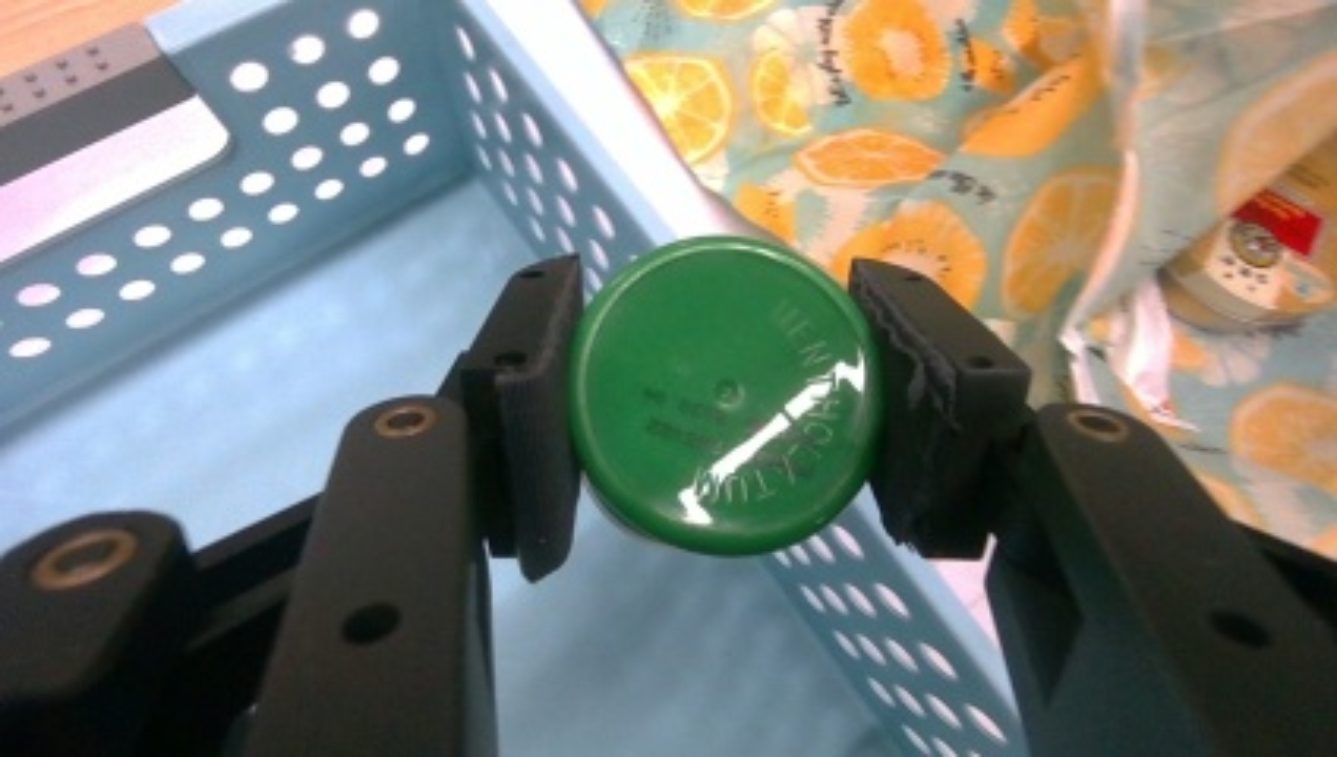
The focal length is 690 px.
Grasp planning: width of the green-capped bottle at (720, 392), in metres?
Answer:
0.036 m
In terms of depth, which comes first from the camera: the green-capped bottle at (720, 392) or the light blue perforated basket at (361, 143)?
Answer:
the green-capped bottle
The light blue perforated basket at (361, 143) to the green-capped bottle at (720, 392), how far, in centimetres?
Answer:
16.9 cm
